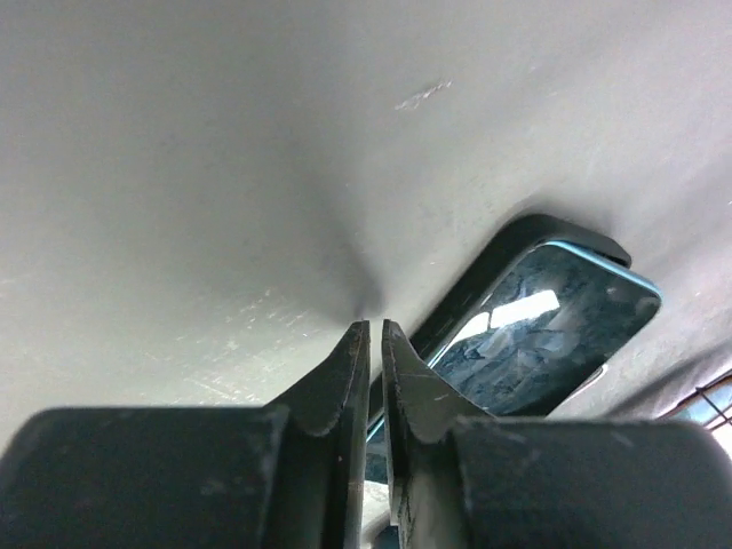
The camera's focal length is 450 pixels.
1. Of pixel (257,201) and pixel (101,146), which sits deeper in the scene?
pixel (257,201)
2. how far away is pixel (337,54) from the camera in this shot
around 8.7 centimetres
3. Camera-wise, pixel (294,436) or pixel (2,276), which is closer?
pixel (294,436)
4. Depth estimate for pixel (254,283), please.
around 12.2 centimetres
5. Say the depth of pixel (463,198).
around 13.1 centimetres
